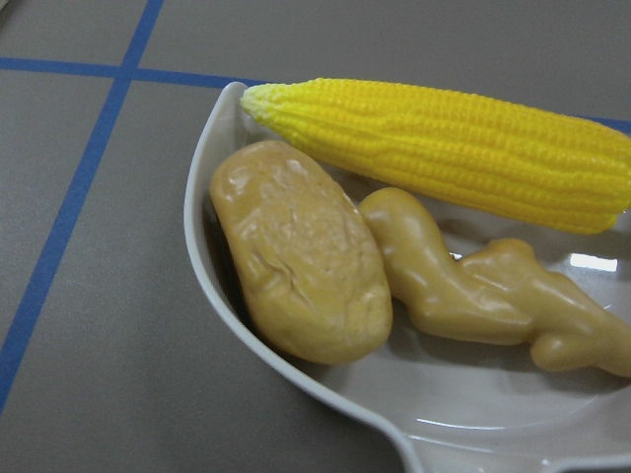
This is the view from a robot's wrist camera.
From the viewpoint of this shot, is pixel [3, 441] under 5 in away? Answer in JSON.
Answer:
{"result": false}
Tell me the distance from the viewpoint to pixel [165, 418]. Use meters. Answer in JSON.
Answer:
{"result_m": 0.180}
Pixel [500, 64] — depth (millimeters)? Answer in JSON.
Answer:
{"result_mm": 292}
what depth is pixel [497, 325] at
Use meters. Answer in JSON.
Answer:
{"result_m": 0.174}
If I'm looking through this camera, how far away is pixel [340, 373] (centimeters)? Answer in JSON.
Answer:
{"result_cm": 19.1}
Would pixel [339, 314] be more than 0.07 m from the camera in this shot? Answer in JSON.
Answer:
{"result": true}
